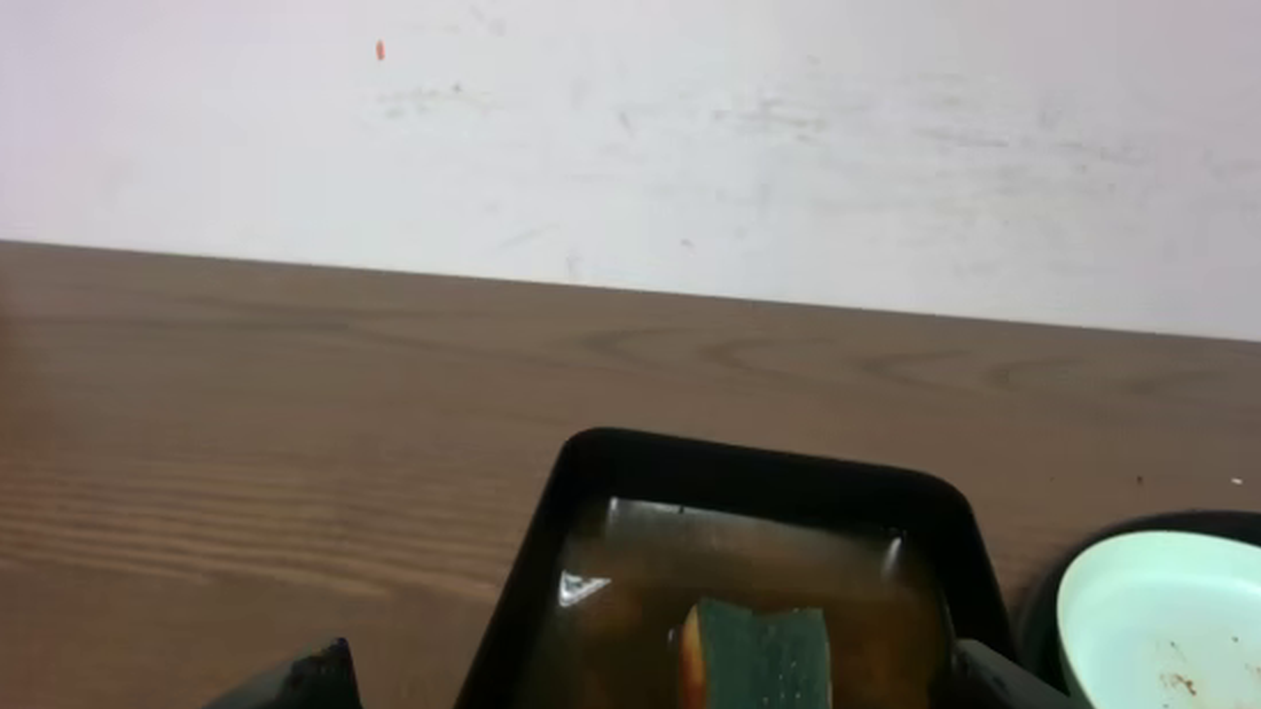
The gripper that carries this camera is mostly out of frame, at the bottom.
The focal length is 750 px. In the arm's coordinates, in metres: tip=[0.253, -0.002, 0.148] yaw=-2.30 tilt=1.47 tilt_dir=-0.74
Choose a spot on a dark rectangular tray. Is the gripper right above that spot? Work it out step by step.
Dark rectangular tray: pixel (787, 489)
Where the gripper would land: below the picture
Offset right in the picture ≈ 0.080 m
Offset up in the picture ≈ 0.226 m
Picture right, in the arm's axes = (cos(yaw), sin(yaw)) = (cos(-2.30), sin(-2.30)) = (-0.666, -0.746)
Picture up, in the arm's axes = (-sin(yaw), cos(yaw)) = (0.746, -0.666)
Move = offset right × picture right + offset up × picture up = 0.080 × (-0.666, -0.746) + 0.226 × (0.746, -0.666) = (0.115, -0.210) m
New position = tip + move = (0.253, -0.002) + (0.115, -0.210) = (0.368, -0.212) m
Length of the move = √(0.115² + (-0.210)²) = 0.239 m
Lined up (within 0.02 m)? 0.239 ≥ 0.02, so no
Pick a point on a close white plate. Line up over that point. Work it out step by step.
Close white plate: pixel (1216, 632)
Where the gripper would land: below the picture
Offset right in the picture ≈ 0.263 m
Offset up in the picture ≈ 0.162 m
Picture right, in the arm's axes = (cos(yaw), sin(yaw)) = (cos(-2.30), sin(-2.30)) = (-0.666, -0.746)
Picture up, in the arm's axes = (-sin(yaw), cos(yaw)) = (0.746, -0.666)
Move = offset right × picture right + offset up × picture up = 0.263 × (-0.666, -0.746) + 0.162 × (0.746, -0.666) = (-0.054, -0.304) m
New position = tip + move = (0.253, -0.002) + (-0.054, -0.304) = (0.199, -0.306) m
Length of the move = √((-0.054)² + (-0.304)²) = 0.309 m
Lined up before the move (within 0.02 m)? 0.309 ≥ 0.02, so no
